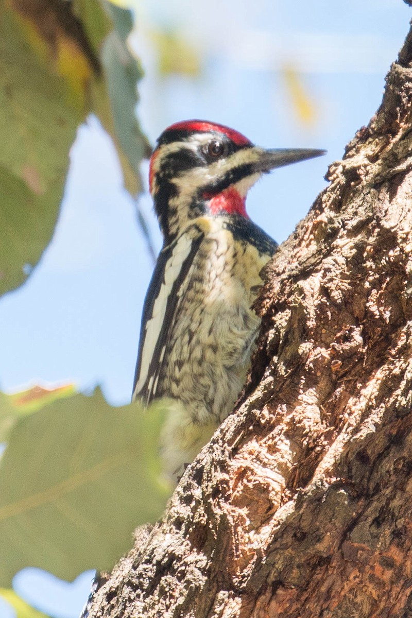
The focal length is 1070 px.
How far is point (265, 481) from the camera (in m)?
0.24
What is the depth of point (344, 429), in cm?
23.6
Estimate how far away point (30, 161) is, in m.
0.21
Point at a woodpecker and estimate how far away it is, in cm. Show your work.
Position in the image: (202, 278)
Edges: (175, 478), (219, 124)
Size in pixels = √((219 − 175)² + (478 − 124)²) = 357 px
Real size ≈ 11.5 cm
Distance from the camera = focal length × real size ÷ size in pixels = 1070 × 11.5 ÷ 357 = 34.5 cm
